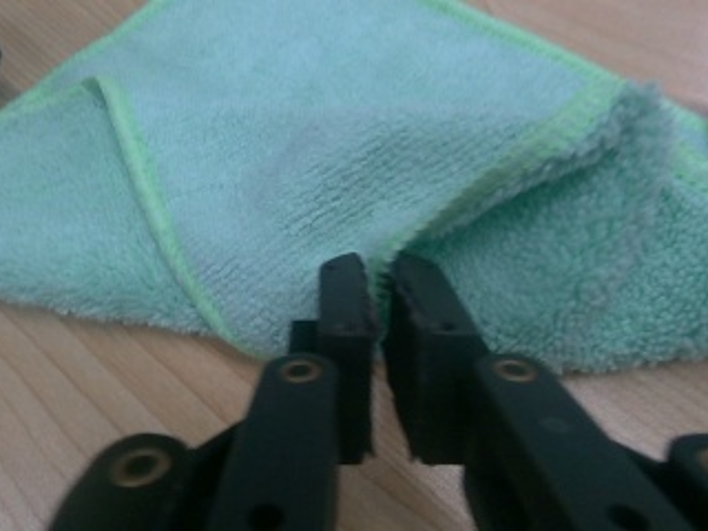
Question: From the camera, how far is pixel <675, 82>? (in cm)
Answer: 16.3 cm.

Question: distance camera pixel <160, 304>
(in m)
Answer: 0.112 m.

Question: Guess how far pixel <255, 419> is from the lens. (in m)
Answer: 0.060 m.

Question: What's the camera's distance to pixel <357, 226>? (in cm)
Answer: 10.5 cm.

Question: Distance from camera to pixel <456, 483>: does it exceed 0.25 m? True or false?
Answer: False.

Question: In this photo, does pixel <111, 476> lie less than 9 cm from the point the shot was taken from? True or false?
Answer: True.

